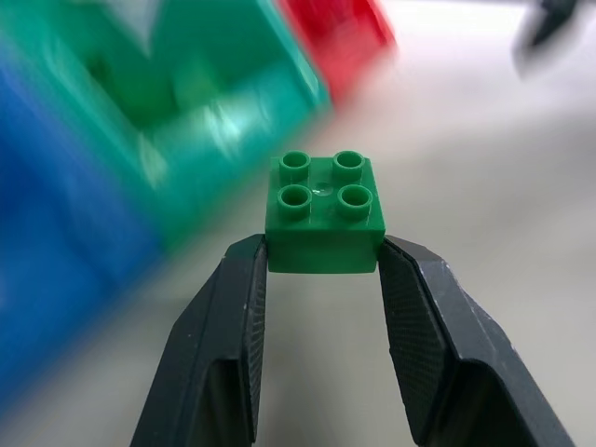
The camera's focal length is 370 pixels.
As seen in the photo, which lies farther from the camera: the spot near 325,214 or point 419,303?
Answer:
the spot near 325,214
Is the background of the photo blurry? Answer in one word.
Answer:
Yes
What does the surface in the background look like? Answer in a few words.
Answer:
A plain, pale greyish surface
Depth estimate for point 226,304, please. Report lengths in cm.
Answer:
7.0 cm
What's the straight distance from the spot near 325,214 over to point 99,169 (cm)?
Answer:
6.4 cm
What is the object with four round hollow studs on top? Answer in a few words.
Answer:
A toy building block
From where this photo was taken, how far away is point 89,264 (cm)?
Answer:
9.2 cm
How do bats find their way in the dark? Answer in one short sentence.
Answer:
Many bats use echolocation, making calls and listening for the echoes.
